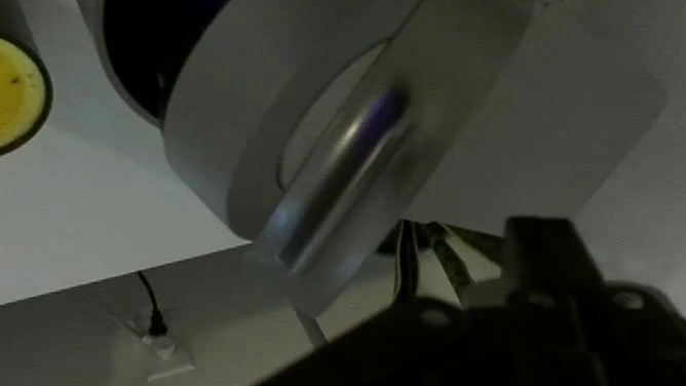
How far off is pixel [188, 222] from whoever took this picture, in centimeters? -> 72.1 centimeters
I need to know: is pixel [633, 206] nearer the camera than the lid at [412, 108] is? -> no
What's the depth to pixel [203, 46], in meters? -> 0.223 meters
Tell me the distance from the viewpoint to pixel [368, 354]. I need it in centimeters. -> 11.0 centimeters
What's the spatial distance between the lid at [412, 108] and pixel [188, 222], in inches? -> 21.7 inches
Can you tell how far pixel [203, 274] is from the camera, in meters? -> 1.286 meters
